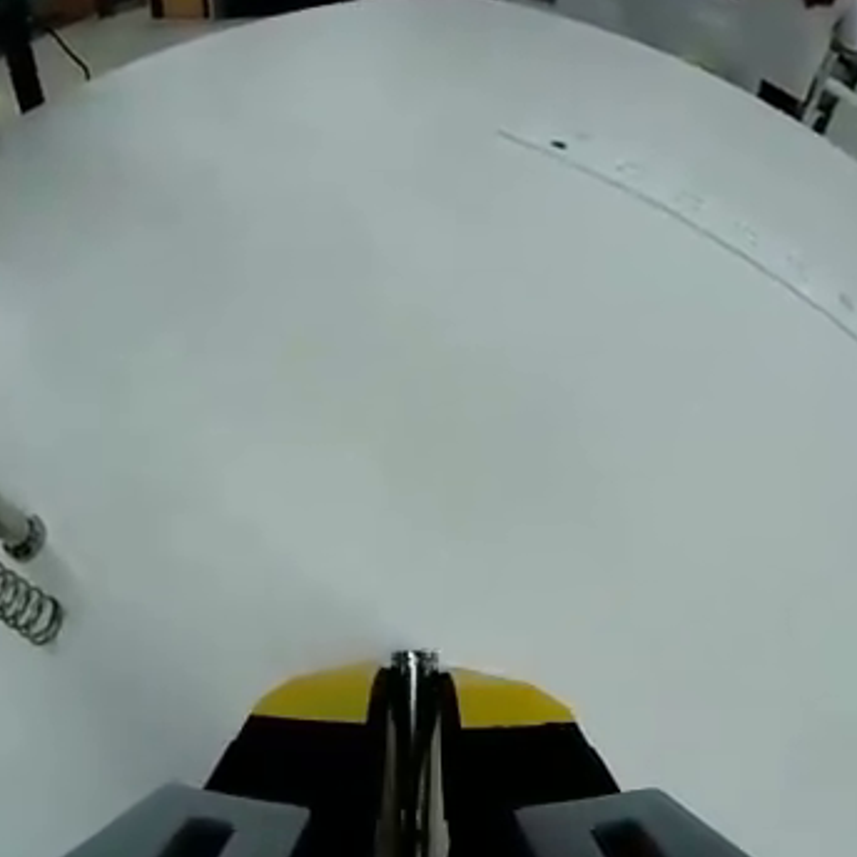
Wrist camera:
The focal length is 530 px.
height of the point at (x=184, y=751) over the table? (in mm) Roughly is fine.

0

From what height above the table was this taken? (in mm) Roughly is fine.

142

